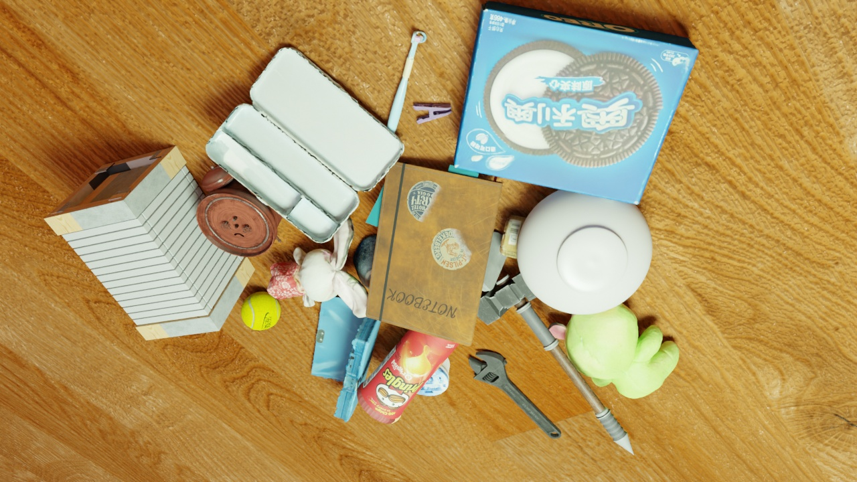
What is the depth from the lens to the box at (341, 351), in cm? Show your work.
Edges: (366, 317), (338, 417)
Physical size across the view ≈ 18.4 cm
Size in the image = √((366 − 338)² + (417 − 317)²) = 104 px
Focal length ≈ 610 px
Depth = focal length × physical size / size in the image = 610 × 18.4 / 104 = 107.9 cm
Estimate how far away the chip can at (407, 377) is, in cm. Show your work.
Edges: (433, 335), (369, 414)
Physical size across the view ≈ 16.6 cm
Size in the image = √((433 − 369)² + (414 − 335)²) = 102 px
Depth = focal length × physical size / size in the image = 610 × 16.6 / 102 = 99.3 cm
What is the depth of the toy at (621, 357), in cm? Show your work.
Edges: (570, 318), (664, 380)
Physical size across the view ≈ 17.5 cm
Size in the image = √((664 − 570)² + (380 − 318)²) = 113 px
Depth = focal length × physical size / size in the image = 610 × 17.5 / 113 = 94.5 cm
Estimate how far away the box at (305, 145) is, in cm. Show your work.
Edges: (253, 82), (375, 186)
Physical size across the view ≈ 21.1 cm
Size in the image = √((375 − 253)² + (186 − 82)²) = 160 px
Depth = focal length × physical size / size in the image = 610 × 21.1 / 160 = 80.4 cm
